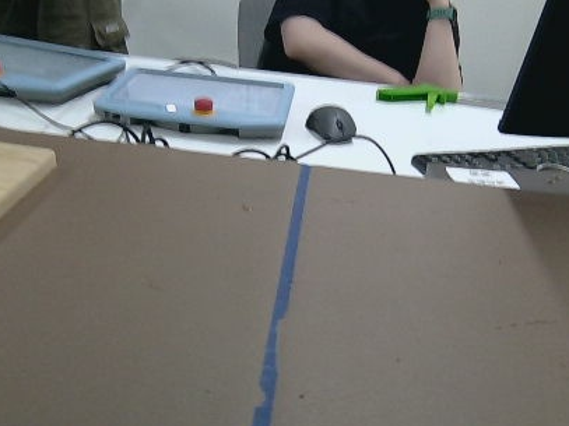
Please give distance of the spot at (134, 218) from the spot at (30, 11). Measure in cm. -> Approx. 123.7 centimetres
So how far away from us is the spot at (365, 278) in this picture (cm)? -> Approx. 49.3 centimetres
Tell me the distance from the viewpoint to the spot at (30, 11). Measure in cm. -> Approx. 157.5 centimetres
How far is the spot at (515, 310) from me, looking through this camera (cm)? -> Approx. 47.3 centimetres
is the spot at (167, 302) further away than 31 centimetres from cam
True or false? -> True
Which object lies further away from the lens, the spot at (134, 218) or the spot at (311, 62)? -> The spot at (311, 62)
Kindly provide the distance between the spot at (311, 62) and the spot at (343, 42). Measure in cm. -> Approx. 8.3 centimetres
